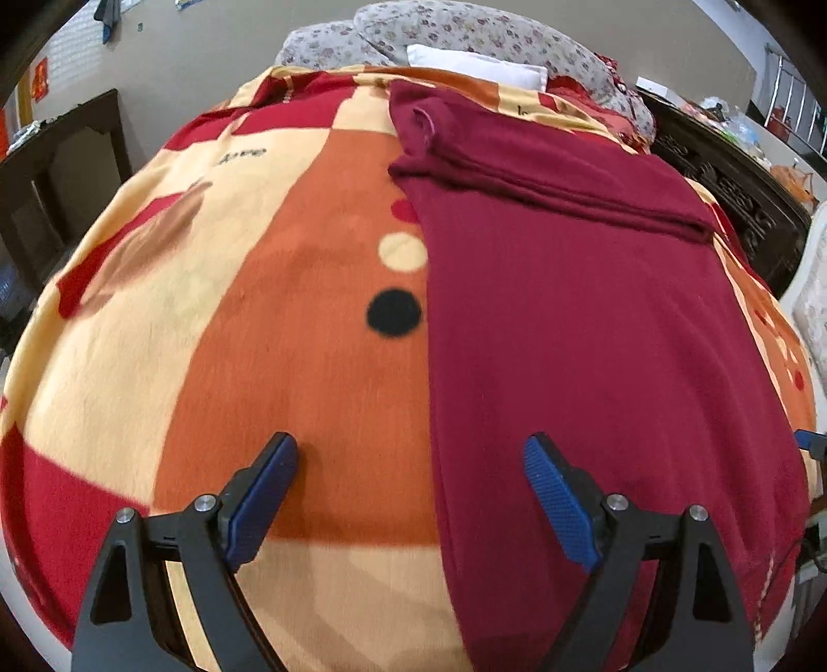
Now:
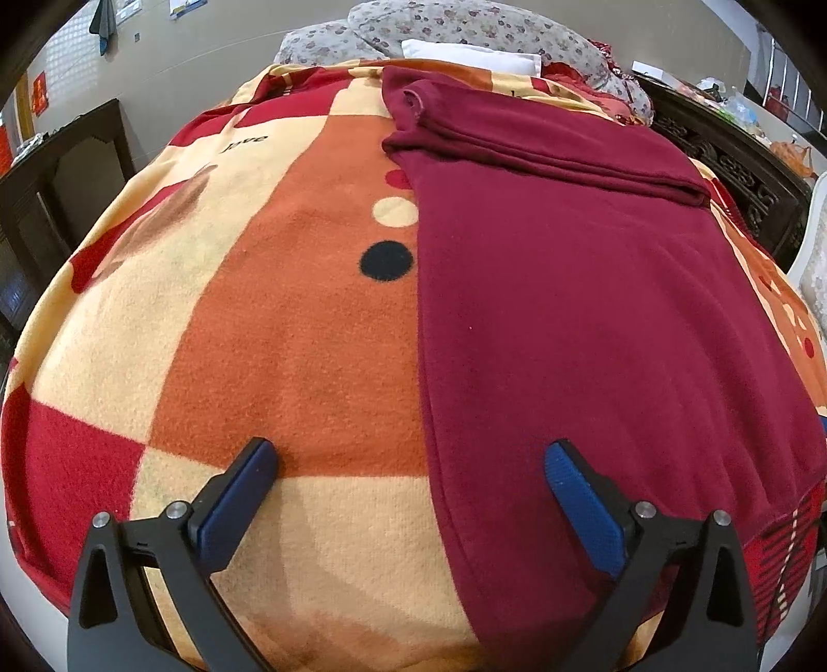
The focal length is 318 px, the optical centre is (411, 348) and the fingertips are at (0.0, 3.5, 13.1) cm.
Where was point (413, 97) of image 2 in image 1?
[423, 118]
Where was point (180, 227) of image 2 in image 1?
[172, 259]
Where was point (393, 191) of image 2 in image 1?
[399, 225]
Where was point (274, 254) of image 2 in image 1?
[275, 300]
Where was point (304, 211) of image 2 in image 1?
[305, 247]
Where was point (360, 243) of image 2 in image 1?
[365, 291]
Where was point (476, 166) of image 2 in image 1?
[486, 198]
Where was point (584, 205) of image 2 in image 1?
[592, 243]
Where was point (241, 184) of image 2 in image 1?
[237, 209]
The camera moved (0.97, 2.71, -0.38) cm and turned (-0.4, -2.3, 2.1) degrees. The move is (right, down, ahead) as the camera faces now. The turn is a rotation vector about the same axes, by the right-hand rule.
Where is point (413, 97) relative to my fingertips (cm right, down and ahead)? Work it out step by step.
Same point in image 1: (423, 118)
Lens distortion: too large to triangulate
Depth by eye: about 21.3 cm
Right of the camera: about 0.1 cm
Down from the camera: about -21.7 cm
Offset = (right, down, depth) - fingertips = (0.1, -21.7, 21.3) - (0.0, 3.5, 13.1) = (0.1, -25.2, 8.2) cm
Is that point where the fingertips would close? no
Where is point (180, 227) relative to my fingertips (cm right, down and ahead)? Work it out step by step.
Same point in image 1: (172, 259)
Lens distortion: too large to triangulate
Depth by eye: about 15.0 cm
Right of the camera: about -14.5 cm
Down from the camera: about -7.6 cm
Offset = (right, down, depth) - fingertips = (-14.5, -7.6, 15.0) - (0.0, 3.5, 13.1) = (-14.5, -11.1, 1.9) cm
Is that point where the fingertips would close? no
